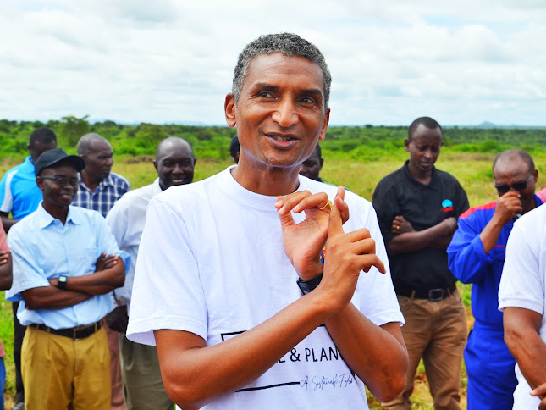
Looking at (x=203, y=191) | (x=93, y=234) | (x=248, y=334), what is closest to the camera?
(x=248, y=334)

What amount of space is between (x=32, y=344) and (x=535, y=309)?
313 cm

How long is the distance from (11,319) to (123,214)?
12.7 ft

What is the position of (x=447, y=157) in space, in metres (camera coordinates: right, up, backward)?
(10.10, 2.77, -32.98)

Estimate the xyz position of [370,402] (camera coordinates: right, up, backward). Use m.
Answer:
(0.90, -1.82, -5.25)

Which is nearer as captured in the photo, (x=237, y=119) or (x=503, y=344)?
(x=237, y=119)

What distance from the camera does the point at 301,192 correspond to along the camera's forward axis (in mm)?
1577

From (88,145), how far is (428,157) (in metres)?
3.32

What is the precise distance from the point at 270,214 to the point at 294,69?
0.43 meters

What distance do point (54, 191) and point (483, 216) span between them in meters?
3.01

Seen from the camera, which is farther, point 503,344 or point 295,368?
point 503,344

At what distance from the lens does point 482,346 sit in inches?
140

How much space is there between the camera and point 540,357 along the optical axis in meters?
2.52

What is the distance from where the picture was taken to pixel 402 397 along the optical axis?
172 inches

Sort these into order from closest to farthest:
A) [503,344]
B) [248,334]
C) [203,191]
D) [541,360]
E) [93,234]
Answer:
[248,334]
[203,191]
[541,360]
[503,344]
[93,234]

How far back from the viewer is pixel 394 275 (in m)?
4.58

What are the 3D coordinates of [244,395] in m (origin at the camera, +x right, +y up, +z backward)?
(-0.08, -0.51, -1.52)

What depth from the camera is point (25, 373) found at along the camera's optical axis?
3897 millimetres

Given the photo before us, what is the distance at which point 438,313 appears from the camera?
176 inches

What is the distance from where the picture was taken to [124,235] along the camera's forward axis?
437 cm

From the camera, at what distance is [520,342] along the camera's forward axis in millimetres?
2564

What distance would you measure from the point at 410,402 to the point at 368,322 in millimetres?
3266

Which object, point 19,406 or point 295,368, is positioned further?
point 19,406
